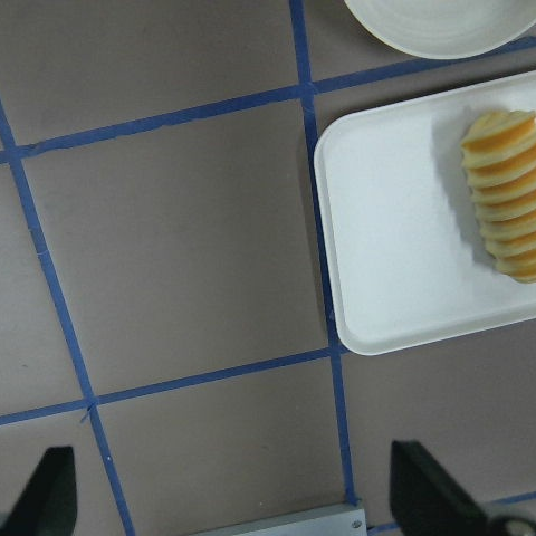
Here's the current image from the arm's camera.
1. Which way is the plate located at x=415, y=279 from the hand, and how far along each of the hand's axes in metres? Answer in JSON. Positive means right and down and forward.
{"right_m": 0.191, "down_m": -0.012, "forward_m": 0.315}
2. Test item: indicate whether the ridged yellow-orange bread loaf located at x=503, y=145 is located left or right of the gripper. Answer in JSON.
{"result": "right"}
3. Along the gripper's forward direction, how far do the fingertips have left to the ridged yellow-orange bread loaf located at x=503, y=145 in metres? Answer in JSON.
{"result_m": 0.251}
